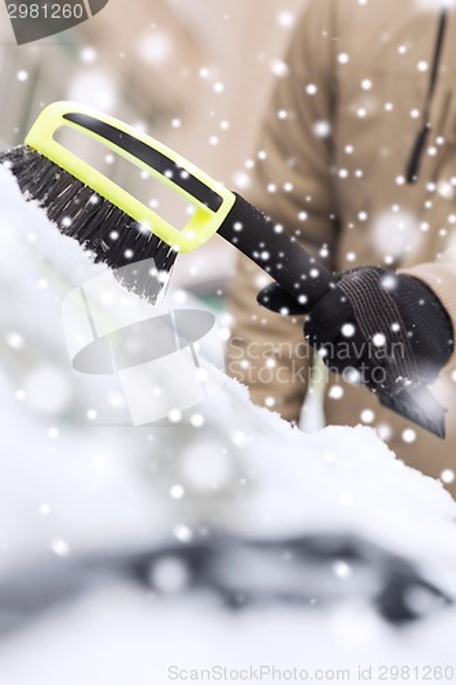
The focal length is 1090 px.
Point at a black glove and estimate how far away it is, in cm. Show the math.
Pixel: (375, 328)
Opposite edges: (258, 295), (452, 350)
Size in the image = sqrt((452 - 258)^2 + (350 - 295)^2) = 202 px
True size ≈ 14.6 cm
Distance = focal length * true size / size in the image = 1090 * 14.6 / 202 = 78.8 cm
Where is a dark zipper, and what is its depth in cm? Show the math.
Pixel: (427, 103)
Opposite edges: (411, 182), (445, 4)
Size in the image = sqrt((445 - 411)^2 + (182 - 4)^2) = 181 px
True size ≈ 17.0 cm
Distance = focal length * true size / size in the image = 1090 * 17.0 / 181 = 102.4 cm
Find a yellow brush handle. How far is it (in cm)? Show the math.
Pixel: (129, 151)
Opposite edges: (39, 115), (219, 225)
Size in the image = sqrt((219 - 39)^2 + (225 - 115)^2) = 211 px
True size ≈ 14.5 cm
Distance = focal length * true size / size in the image = 1090 * 14.5 / 211 = 74.9 cm
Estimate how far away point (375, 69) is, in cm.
105.1
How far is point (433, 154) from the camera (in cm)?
101.2
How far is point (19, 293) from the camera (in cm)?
72.7
